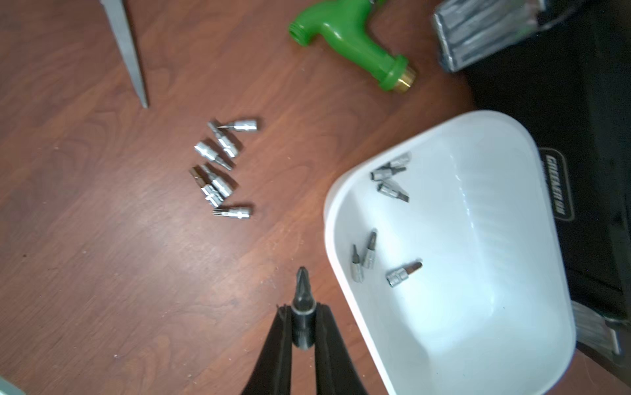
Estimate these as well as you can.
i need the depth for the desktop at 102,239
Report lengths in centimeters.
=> 19.8 cm.
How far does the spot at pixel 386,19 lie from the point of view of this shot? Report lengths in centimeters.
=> 19.2 cm.
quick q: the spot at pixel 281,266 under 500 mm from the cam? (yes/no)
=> Yes.
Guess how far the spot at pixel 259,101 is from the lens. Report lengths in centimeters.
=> 19.3 cm.
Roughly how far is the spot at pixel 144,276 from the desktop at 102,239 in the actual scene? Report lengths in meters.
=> 0.047 m.
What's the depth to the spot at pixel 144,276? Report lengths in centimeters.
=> 20.8 cm.
